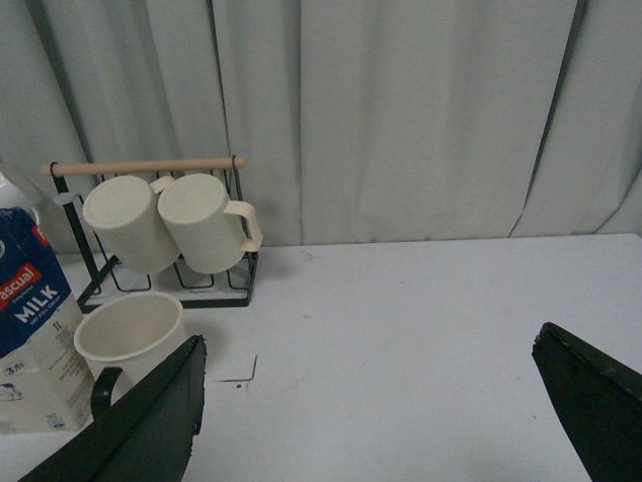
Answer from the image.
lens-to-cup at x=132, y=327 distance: 416mm
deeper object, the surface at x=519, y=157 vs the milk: the surface at x=519, y=157
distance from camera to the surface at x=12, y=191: 476mm
